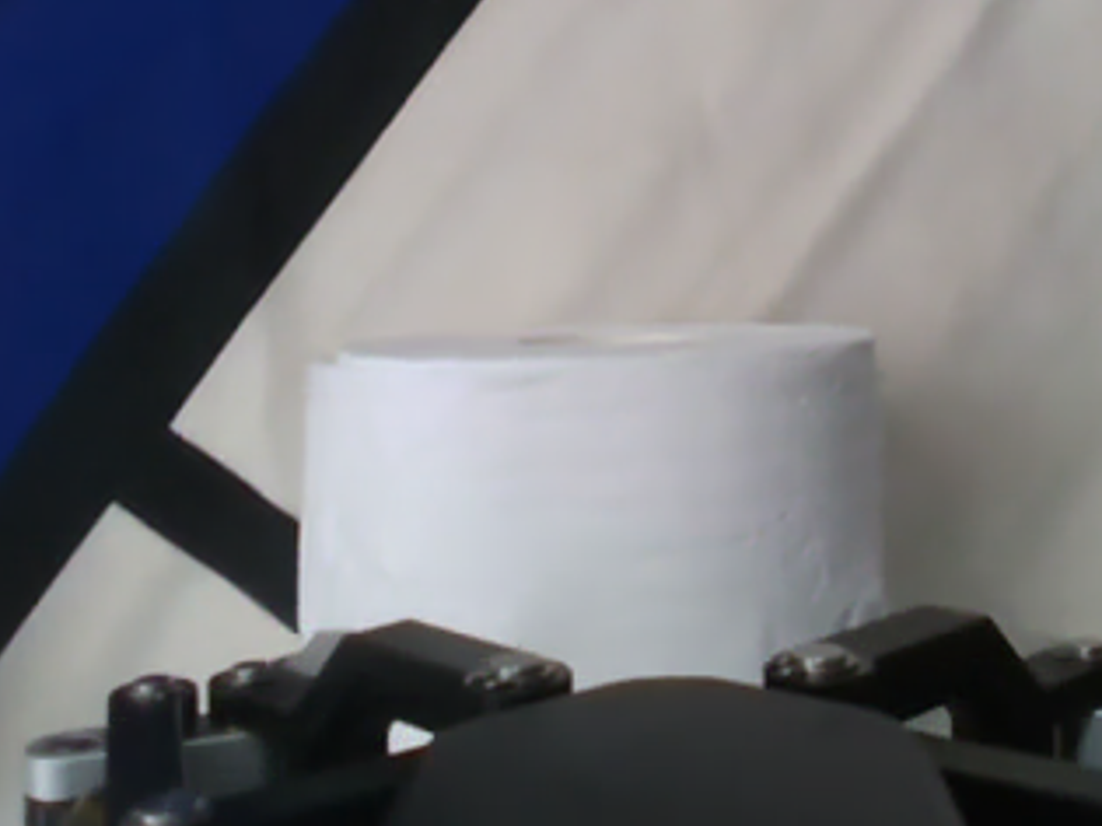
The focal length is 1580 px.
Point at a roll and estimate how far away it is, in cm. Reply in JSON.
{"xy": [596, 491], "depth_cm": 27.4}
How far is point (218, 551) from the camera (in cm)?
37.3
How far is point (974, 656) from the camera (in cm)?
15.5
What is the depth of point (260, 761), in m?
0.146
